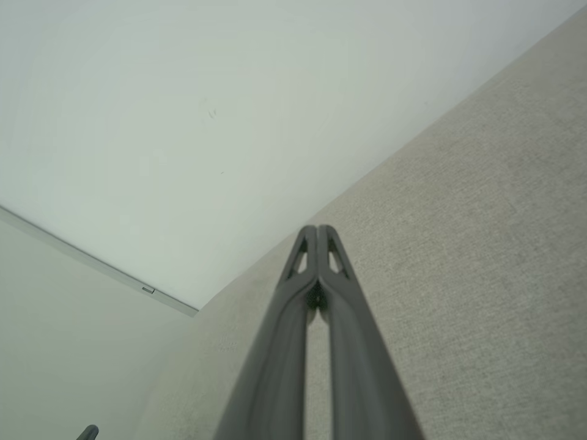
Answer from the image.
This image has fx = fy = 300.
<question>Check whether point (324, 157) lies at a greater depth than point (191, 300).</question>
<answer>No</answer>
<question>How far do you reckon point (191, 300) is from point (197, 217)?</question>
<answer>384 millimeters</answer>
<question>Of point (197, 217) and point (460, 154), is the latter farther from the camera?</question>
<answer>No</answer>
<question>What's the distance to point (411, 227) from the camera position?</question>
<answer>292 millimeters</answer>
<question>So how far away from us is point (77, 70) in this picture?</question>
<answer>629 millimeters</answer>
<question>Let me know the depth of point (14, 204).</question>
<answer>867 millimeters</answer>
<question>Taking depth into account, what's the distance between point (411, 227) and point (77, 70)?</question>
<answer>726 millimeters</answer>
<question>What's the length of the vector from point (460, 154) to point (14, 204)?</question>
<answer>1109 millimeters</answer>
